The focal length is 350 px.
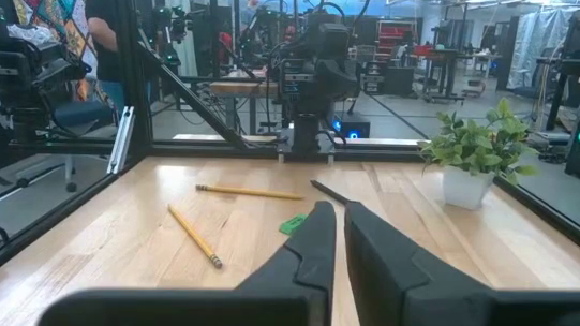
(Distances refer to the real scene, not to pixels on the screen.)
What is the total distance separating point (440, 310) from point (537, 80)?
5.418 meters

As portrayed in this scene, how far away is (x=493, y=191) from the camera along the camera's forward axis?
0.610m

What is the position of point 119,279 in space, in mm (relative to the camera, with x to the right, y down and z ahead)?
(-183, 125, 383)

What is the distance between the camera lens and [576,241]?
0.446 metres

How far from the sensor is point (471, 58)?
4751 mm

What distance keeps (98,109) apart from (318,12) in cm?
264.9

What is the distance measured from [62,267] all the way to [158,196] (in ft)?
0.641

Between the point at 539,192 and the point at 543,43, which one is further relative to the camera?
the point at 543,43

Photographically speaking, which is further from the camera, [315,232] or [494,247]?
[494,247]

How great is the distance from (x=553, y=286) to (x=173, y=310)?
467 mm

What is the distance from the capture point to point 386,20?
4.749 meters

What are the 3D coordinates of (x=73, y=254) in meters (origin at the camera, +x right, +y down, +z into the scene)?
(-0.258, 0.110, 0.426)

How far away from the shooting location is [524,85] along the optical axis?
457.2 centimetres

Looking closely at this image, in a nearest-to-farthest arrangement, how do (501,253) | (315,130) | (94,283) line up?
(94,283) → (501,253) → (315,130)

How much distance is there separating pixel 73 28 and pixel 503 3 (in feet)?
16.948

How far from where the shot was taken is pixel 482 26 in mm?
4753

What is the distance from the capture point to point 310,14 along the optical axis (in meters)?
0.621

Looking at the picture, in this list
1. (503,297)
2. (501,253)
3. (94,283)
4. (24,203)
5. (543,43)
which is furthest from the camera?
(543,43)

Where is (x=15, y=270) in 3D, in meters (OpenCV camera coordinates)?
(-0.304, 0.120, 0.398)

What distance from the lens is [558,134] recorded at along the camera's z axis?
11.714 feet

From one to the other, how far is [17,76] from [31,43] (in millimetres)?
75

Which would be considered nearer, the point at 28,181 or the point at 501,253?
the point at 501,253

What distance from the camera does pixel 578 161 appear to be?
2.936 metres
